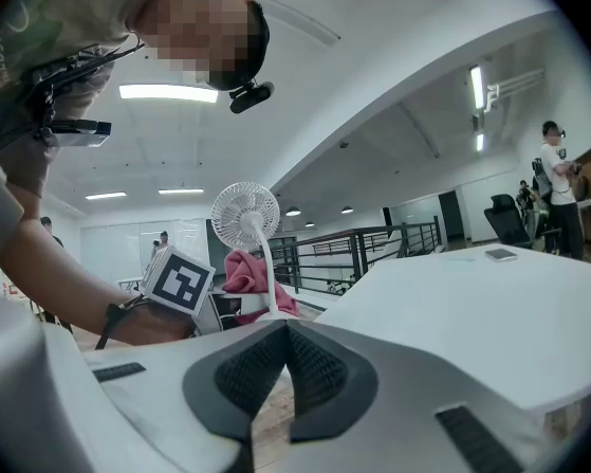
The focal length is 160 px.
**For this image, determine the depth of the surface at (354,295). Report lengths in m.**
Around 0.38 m

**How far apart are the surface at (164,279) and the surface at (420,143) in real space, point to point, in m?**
Around 5.82 m

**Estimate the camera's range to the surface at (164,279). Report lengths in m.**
Around 0.14 m

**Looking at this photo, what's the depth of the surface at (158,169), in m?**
Around 3.50 m

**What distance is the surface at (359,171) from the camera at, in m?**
Around 5.13 m

